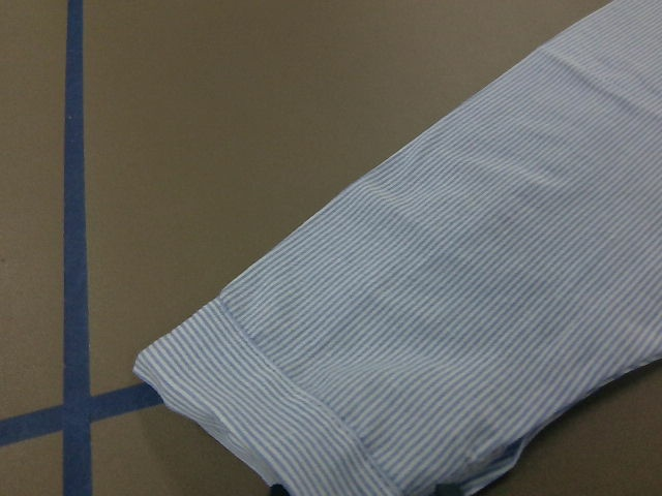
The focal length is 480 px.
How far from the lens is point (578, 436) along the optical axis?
0.578ft

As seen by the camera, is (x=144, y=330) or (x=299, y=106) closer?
(x=144, y=330)

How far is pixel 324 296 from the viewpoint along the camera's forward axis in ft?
0.653

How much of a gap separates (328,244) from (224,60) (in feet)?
0.474

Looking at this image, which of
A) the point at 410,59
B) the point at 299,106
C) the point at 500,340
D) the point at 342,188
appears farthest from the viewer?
the point at 410,59

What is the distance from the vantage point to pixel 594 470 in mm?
170

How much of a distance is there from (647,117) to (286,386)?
238 mm

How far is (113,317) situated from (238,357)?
5.9 cm

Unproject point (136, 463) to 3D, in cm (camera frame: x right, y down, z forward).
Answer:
(-7.0, 7.7, 17.3)

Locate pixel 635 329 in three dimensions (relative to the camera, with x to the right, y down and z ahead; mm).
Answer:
(124, 32, 195)

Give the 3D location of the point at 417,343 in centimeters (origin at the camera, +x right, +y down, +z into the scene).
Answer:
(3.4, 3.7, 19.0)

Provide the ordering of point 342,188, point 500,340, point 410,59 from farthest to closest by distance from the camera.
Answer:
point 410,59 > point 342,188 > point 500,340

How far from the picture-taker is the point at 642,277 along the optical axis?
0.208m

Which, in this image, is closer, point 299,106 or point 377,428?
point 377,428

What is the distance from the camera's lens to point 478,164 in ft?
0.783

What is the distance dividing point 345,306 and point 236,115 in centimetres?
13.0

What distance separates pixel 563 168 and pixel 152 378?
210 millimetres

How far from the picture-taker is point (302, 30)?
30.1cm

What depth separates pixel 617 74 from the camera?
0.912 ft

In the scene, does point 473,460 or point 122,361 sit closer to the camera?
point 473,460

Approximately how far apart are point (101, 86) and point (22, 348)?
0.156 metres

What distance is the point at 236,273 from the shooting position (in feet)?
0.699

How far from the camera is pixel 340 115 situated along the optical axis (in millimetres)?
262
